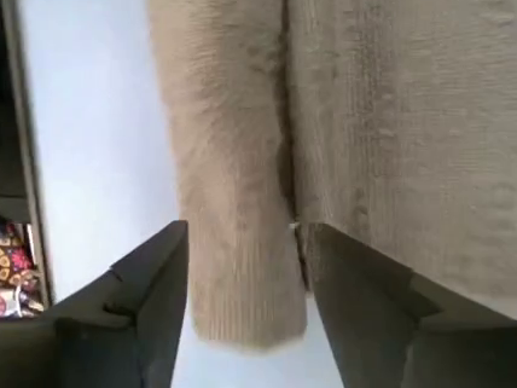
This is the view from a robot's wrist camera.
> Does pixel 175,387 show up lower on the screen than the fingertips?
yes
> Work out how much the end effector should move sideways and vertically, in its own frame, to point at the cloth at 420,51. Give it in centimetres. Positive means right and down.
[6.0, -4.8]
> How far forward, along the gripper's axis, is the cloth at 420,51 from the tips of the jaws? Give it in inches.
1.6
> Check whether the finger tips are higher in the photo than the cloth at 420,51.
no
